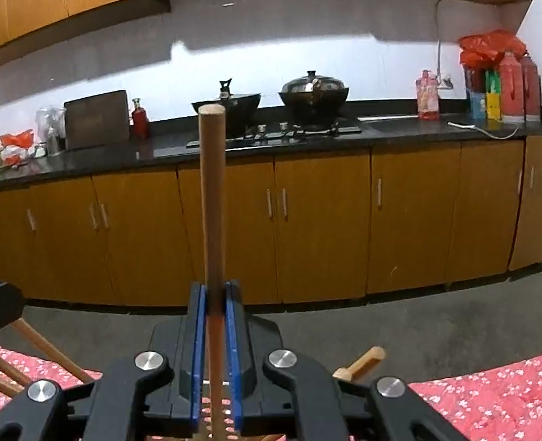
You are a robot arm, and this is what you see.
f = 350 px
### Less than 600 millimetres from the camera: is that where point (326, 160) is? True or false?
false

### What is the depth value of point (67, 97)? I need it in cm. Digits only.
173.9

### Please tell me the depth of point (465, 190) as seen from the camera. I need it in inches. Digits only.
53.1

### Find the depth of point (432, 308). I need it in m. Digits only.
1.475

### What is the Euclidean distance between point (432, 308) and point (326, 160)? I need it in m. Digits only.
0.856

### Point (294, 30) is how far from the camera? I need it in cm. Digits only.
163.9

